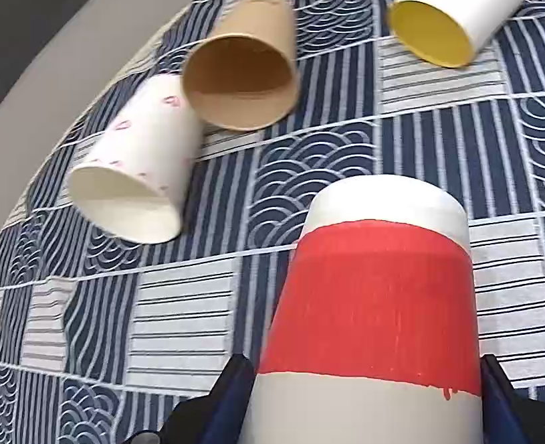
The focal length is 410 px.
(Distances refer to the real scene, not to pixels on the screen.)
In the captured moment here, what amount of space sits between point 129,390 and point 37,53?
80.1cm

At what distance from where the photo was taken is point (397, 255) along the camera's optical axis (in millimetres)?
93

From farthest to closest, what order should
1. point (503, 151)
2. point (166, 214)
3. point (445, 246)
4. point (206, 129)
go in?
point (206, 129)
point (166, 214)
point (503, 151)
point (445, 246)

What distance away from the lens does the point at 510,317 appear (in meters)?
0.143

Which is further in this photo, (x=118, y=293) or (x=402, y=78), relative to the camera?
(x=118, y=293)

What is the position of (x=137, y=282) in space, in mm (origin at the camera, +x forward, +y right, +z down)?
(252, -87, 36)

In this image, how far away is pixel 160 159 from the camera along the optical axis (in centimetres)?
22.0

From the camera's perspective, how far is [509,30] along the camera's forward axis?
0.211 meters

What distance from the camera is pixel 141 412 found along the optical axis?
0.208 m

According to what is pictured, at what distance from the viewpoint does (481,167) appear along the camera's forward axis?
0.587 ft

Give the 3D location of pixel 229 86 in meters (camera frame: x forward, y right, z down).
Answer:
(0.269, -0.032, -0.091)

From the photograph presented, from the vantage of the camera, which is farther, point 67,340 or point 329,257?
point 67,340

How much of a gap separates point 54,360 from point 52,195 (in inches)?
6.66

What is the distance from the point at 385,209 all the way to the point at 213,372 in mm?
136

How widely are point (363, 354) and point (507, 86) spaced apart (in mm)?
188

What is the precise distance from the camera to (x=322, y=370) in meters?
0.082

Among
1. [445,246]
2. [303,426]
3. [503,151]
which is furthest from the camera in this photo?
[503,151]

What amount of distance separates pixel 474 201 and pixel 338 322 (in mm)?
119

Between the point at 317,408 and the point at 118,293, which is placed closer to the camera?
the point at 317,408

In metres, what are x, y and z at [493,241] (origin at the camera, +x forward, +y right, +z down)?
(0.160, 0.095, 0.007)

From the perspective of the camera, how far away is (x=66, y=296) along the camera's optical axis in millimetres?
285

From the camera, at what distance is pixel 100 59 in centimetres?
82.6

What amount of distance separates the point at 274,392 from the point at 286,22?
0.229m
